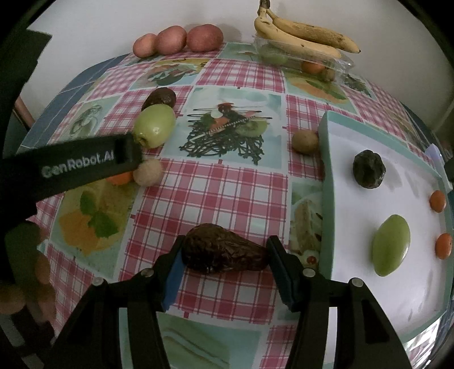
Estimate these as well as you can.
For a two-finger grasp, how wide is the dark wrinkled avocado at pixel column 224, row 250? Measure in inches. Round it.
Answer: About 1 in, judging by the image.
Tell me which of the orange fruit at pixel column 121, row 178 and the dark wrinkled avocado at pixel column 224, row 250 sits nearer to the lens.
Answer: I'd say the dark wrinkled avocado.
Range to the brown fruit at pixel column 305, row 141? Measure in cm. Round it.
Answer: Roughly 14 cm from the viewpoint.
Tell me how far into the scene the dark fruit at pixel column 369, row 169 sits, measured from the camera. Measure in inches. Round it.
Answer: Somewhere near 5 in.
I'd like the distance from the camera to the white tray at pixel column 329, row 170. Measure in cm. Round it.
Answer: Somewhere near 12 cm.
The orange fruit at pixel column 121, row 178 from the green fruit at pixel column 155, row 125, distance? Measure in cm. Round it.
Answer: Straight line: 6 cm.
